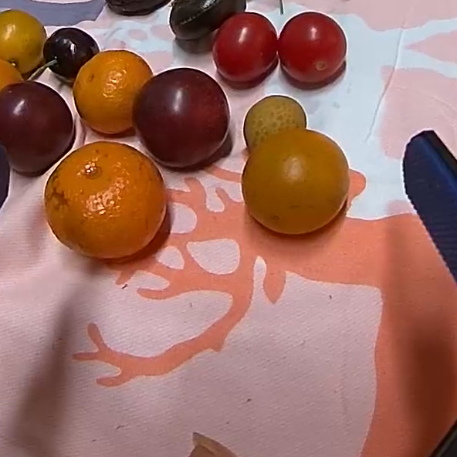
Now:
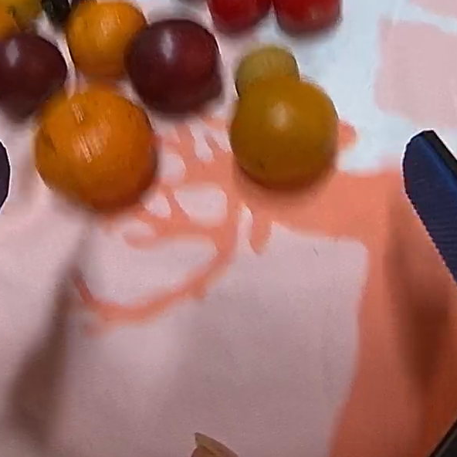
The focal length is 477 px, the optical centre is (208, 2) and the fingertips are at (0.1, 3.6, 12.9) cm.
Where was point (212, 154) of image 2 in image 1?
[224, 206]
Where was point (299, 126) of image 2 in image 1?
[311, 178]
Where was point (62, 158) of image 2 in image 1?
[73, 211]
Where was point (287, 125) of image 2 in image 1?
[299, 177]
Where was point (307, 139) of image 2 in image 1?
[319, 190]
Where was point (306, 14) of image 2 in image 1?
[312, 65]
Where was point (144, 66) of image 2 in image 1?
[152, 119]
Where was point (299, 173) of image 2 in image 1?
[312, 224]
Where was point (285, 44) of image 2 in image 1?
[291, 95]
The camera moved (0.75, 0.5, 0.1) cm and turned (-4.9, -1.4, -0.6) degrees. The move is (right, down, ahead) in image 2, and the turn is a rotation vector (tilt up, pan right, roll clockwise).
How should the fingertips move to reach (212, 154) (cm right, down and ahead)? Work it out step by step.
In image 1: (224, 206)
Lens distortion: significant, but it mostly cancels in the depth
Corrected for the turn = (224, 206) rotated by (4.9, 1.4, 0.6) degrees = (233, 160)
Parallax in x = 233 - 212 = 21 px
Pixels from centre = 233 - 208 = 25 px
Depth = (focal length * move right - pixels from centre * move ahead) / parallax = (477 * 0.75 - 25 * 0.1) / 21 = (357.75 - 2.5) / 21 = 355.25 / 21 = 16.9 cm
Right of the camera ~ 0.2 cm
Down from the camera ~ 5.6 cm
Offset = (right, down, depth) - fingertips = (0.2, 5.6, 16.9) - (0.1, 3.6, 12.9) = (0.1, 2.0, 4.0) cm
Between the fingers? no
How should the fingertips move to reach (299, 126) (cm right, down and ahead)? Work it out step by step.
In image 1: (311, 178)
Lens distortion: too large to triangulate
Estimated depth ~ 14.5 cm
Right of the camera ~ 2.9 cm
Down from the camera ~ 3.9 cm
Offset = (right, down, depth) - fingertips = (2.9, 3.9, 14.5) - (0.1, 3.6, 12.9) = (2.8, 0.3, 1.6) cm
Between the fingers? maybe
